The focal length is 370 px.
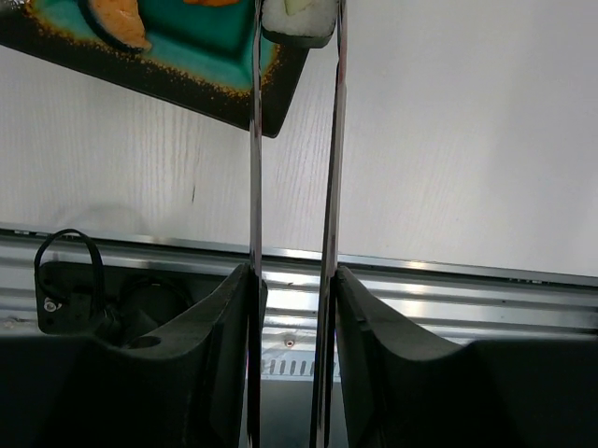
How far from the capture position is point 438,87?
1.011ft

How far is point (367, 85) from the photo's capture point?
29.9cm

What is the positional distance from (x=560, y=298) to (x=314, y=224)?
30.3cm

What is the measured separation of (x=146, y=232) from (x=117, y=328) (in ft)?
0.380

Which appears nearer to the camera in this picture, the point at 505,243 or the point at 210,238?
the point at 210,238

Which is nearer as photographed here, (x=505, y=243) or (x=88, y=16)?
(x=88, y=16)

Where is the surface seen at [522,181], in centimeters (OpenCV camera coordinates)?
(21.6, -4.5, 35.1)

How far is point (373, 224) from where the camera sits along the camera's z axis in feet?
1.128

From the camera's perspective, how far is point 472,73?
0.308 meters

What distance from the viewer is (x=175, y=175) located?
0.302 m

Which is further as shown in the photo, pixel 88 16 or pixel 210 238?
pixel 210 238

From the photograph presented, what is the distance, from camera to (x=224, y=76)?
0.270 meters

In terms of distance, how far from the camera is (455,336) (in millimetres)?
406

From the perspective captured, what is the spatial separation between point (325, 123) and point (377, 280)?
0.533 feet

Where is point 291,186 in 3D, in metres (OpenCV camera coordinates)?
(-0.007, -0.036, 0.320)

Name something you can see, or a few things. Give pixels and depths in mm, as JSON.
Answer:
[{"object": "black tray", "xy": [188, 89], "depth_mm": 265}]

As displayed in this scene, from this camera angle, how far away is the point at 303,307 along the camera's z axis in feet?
1.193

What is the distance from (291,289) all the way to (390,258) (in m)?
0.101
